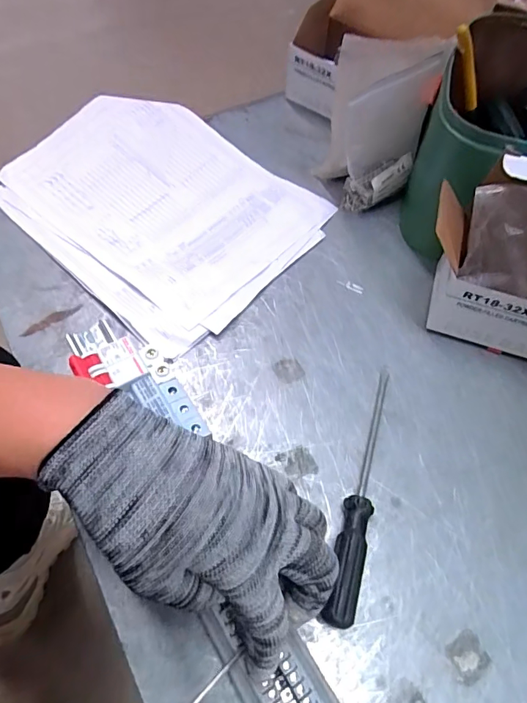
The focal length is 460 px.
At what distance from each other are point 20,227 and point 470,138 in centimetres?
43.0

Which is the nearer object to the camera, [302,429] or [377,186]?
[302,429]

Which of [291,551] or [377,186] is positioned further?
[377,186]

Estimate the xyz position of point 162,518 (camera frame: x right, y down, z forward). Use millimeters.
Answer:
(-44, 73, 202)

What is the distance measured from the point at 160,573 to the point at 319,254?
34.3cm

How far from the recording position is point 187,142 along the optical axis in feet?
1.67

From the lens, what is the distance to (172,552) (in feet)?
0.66

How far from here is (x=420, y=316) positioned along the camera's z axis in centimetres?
42.9

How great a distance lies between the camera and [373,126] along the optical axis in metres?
0.43

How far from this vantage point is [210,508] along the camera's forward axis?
0.683ft

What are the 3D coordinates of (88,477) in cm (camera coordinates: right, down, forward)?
(-7.7, 5.5, 20.3)

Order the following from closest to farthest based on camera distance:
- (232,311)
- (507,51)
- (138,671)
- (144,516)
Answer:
(144,516)
(138,671)
(232,311)
(507,51)

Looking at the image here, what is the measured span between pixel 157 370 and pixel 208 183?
0.26 metres

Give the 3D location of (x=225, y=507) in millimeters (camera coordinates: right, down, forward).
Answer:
(-17, 72, 212)

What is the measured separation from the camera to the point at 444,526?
0.34m

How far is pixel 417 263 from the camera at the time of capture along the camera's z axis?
1.552 feet

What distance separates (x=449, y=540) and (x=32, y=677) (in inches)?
24.58

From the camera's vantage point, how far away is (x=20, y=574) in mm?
589

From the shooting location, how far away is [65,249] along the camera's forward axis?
456mm

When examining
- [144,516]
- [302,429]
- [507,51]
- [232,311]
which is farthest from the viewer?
[507,51]

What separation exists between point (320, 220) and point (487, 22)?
248 millimetres

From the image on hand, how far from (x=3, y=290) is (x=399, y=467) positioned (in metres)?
0.39
